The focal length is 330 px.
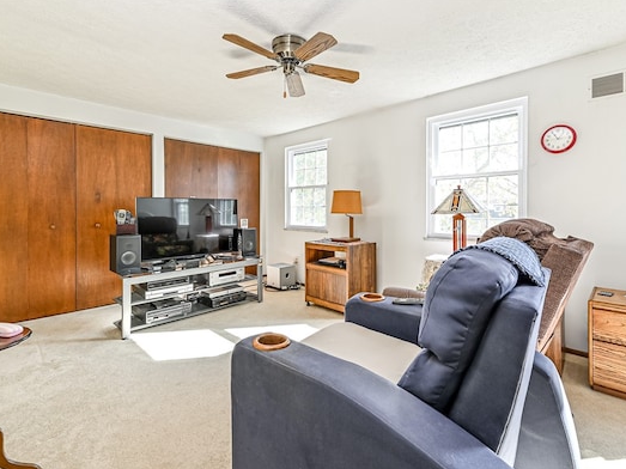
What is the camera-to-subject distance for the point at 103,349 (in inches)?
108

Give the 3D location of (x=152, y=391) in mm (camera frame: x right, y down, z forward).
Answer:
(-1017, 998, 2131)

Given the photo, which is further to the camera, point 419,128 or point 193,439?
point 419,128

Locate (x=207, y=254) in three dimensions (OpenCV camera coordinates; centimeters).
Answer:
(-125, 23, 396)

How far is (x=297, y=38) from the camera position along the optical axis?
2239mm

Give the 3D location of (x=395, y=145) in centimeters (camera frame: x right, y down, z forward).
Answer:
(94, -102, 379)

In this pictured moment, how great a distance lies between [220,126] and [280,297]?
253 cm

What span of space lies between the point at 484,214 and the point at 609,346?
1.48 meters

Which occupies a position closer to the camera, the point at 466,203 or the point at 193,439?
the point at 193,439

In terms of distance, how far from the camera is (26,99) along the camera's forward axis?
3.32 m

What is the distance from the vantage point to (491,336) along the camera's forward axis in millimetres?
834

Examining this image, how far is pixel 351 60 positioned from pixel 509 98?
148 centimetres

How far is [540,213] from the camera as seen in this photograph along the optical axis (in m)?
2.82

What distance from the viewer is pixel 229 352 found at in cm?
270

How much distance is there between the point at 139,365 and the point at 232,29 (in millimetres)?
2462

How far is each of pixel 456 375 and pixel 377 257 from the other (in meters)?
3.13

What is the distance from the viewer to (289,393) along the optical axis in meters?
1.03

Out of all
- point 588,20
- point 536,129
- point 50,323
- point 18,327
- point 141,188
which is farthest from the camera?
point 141,188

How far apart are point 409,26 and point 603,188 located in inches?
74.7

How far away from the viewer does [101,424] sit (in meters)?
1.80

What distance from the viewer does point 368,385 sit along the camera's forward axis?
941 millimetres

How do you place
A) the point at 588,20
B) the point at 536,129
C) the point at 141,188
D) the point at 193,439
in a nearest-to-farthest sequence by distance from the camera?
1. the point at 193,439
2. the point at 588,20
3. the point at 536,129
4. the point at 141,188

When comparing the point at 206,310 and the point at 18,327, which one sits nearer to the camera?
the point at 18,327
